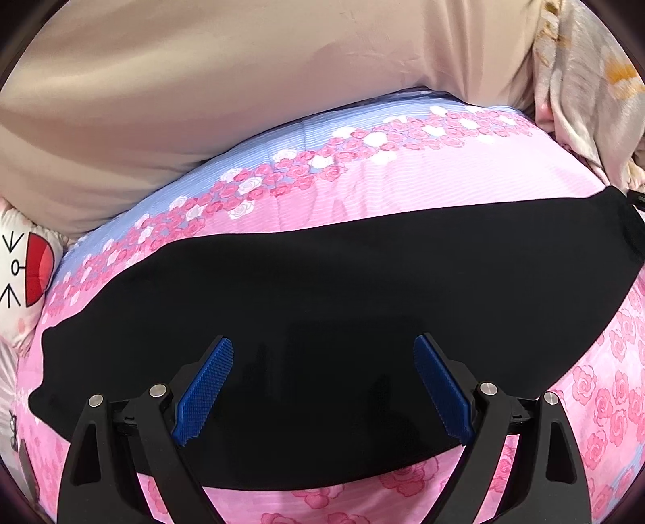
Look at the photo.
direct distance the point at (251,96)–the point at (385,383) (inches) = 15
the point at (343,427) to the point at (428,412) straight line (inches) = 2
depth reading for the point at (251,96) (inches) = 11
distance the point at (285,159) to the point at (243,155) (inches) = 4
